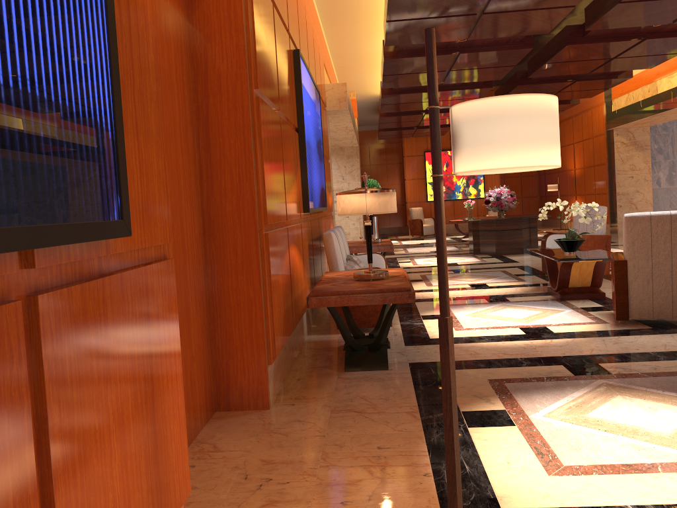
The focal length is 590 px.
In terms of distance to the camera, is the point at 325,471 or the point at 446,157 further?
the point at 446,157

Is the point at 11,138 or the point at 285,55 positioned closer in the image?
the point at 11,138

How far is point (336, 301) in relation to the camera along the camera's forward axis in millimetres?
3904

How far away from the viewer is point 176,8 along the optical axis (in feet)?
10.4

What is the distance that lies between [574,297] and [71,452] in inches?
237

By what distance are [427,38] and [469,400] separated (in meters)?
2.38

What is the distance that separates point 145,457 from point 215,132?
7.24 ft

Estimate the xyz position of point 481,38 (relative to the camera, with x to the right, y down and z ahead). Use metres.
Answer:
(1.91, -2.55, 7.80)

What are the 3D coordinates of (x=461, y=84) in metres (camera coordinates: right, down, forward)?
(2.38, -2.83, 11.33)

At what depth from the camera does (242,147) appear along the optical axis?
11.1 feet

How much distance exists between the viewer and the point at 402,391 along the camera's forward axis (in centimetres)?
363

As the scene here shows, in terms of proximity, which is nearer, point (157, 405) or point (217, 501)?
point (157, 405)

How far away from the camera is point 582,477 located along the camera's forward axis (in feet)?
7.89

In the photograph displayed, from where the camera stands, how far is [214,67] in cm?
339

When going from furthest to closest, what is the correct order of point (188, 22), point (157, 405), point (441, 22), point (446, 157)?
point (446, 157) > point (441, 22) > point (188, 22) > point (157, 405)

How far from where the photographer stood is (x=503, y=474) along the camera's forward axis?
8.11 feet

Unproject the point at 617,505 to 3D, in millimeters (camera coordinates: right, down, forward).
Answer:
(1035, 1021, 2176)

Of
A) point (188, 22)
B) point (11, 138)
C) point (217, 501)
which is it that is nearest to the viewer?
point (11, 138)

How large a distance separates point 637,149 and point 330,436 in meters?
14.8

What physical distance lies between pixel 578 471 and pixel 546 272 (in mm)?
6108

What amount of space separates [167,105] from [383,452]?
6.56ft

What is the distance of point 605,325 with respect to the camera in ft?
16.7

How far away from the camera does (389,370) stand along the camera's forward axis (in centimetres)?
411
